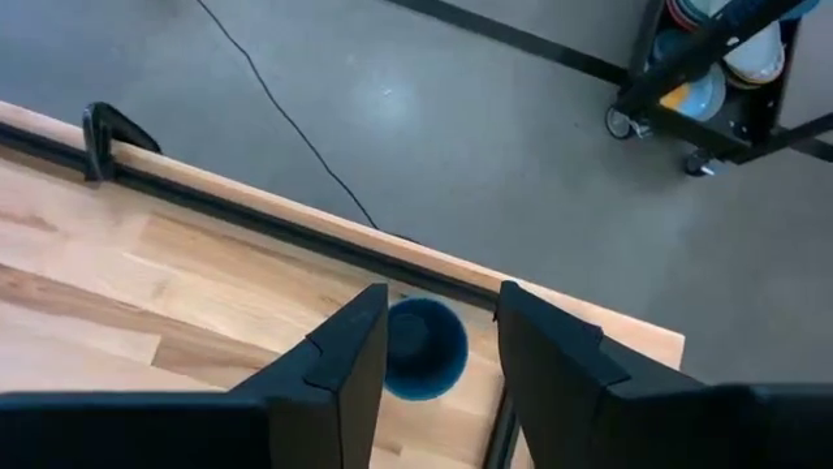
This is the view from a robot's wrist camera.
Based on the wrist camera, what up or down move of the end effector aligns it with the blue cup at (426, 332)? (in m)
0.175 down

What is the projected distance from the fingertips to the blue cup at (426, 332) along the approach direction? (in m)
0.251

